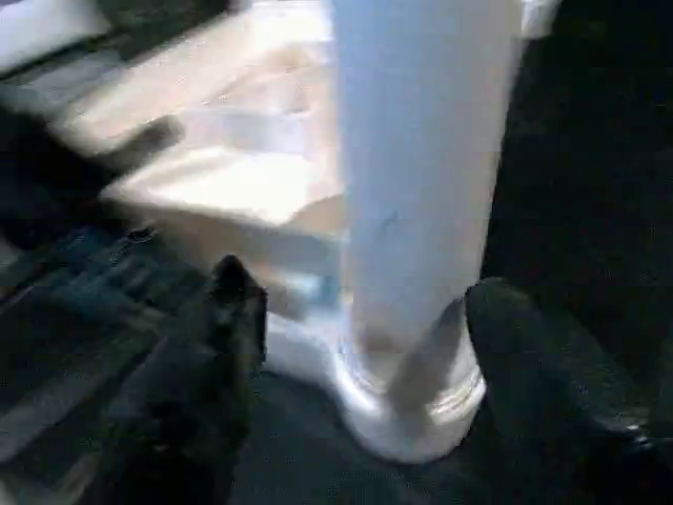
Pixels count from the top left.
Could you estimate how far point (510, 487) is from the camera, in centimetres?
Roughly 15.6 cm from the viewpoint.
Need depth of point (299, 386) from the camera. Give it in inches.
I'd say 7.8 in.
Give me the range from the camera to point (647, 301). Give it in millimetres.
That's 214 mm.
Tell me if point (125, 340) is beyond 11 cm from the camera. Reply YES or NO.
YES.
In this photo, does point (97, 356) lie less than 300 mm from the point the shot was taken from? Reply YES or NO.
YES.
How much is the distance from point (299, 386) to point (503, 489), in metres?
Roughly 0.094 m.
